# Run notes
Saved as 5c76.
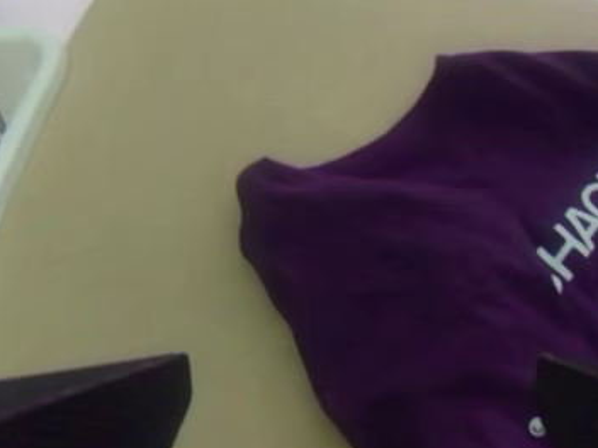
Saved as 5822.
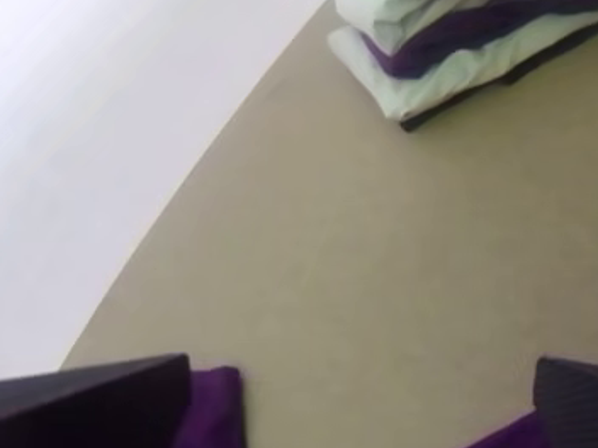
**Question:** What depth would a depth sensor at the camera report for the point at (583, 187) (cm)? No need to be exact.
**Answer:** 40 centimetres

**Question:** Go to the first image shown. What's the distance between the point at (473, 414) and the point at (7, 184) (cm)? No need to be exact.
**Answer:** 32 centimetres

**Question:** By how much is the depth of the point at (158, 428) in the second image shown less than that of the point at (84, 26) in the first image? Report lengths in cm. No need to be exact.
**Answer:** 35 centimetres

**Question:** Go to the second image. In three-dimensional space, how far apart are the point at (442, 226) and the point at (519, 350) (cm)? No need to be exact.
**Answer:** 12 centimetres

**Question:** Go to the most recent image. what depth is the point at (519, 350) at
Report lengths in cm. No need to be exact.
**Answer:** 35 centimetres

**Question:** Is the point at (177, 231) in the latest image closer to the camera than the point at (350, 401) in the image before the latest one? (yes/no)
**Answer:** no

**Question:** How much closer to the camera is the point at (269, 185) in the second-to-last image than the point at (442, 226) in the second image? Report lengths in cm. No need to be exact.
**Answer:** 12 centimetres

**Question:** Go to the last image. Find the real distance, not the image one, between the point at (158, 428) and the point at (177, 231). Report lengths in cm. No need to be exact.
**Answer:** 50 centimetres

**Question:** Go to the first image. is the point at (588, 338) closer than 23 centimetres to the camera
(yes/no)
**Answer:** no

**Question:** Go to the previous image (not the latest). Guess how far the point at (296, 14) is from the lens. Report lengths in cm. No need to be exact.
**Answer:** 44 centimetres

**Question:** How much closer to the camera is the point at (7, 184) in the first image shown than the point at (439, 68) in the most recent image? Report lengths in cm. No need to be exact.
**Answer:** 12 centimetres

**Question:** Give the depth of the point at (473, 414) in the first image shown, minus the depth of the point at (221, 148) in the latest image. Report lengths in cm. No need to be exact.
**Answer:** -39 centimetres

